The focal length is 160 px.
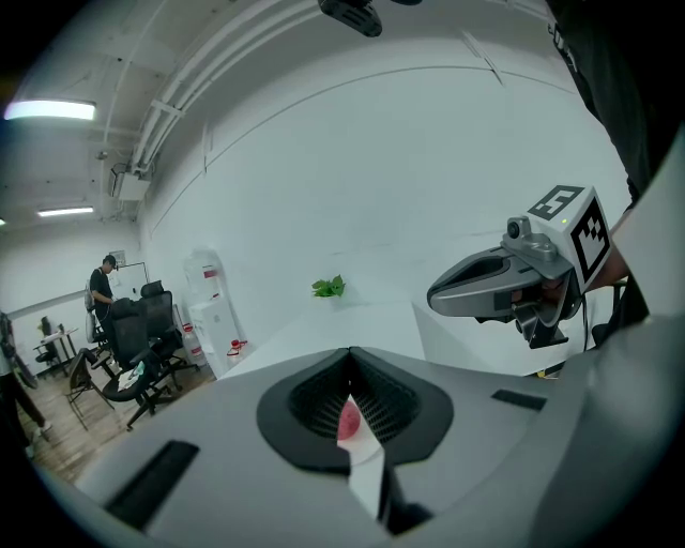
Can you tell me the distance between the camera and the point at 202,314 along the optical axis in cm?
102.2

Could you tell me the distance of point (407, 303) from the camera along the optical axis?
0.808 metres

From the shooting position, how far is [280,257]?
40.01 inches

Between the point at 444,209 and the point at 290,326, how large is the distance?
95.2 cm

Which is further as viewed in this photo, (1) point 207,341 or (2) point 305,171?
(1) point 207,341

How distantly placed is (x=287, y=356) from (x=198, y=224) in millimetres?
1650

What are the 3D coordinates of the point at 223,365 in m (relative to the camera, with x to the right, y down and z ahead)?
(-1.015, 0.804, 1.067)

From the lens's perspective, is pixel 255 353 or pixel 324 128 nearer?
pixel 255 353

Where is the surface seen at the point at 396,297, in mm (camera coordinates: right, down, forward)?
(288, 140, 835)

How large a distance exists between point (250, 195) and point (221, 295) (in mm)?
928

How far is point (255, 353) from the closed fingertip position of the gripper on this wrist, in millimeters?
582

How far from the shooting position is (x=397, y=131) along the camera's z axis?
0.680m

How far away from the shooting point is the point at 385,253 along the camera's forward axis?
0.817m

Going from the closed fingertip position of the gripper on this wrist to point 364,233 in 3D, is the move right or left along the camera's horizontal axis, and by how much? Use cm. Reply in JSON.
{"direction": "right", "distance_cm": 10.6}

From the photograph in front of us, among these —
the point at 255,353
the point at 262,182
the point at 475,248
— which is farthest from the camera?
the point at 262,182

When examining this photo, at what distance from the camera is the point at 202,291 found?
1.108 meters

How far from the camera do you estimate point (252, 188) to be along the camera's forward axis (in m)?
1.005

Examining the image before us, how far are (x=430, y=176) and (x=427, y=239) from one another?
1.068 ft

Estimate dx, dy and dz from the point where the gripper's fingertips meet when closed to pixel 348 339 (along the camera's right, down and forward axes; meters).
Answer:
(0.012, 0.200, 0.455)

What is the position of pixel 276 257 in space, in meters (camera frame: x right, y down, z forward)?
(-0.441, -0.091, 1.027)

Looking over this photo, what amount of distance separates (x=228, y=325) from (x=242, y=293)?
13.84 inches

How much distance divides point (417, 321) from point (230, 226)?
1.493 meters

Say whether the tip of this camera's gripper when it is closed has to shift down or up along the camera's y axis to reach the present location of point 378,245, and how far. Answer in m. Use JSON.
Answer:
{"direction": "up", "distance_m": 0.186}

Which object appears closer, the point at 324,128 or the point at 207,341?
the point at 324,128

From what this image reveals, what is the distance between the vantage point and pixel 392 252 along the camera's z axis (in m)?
0.806

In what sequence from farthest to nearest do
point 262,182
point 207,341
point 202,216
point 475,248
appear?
point 202,216
point 207,341
point 262,182
point 475,248

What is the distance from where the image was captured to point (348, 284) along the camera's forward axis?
90.4 centimetres
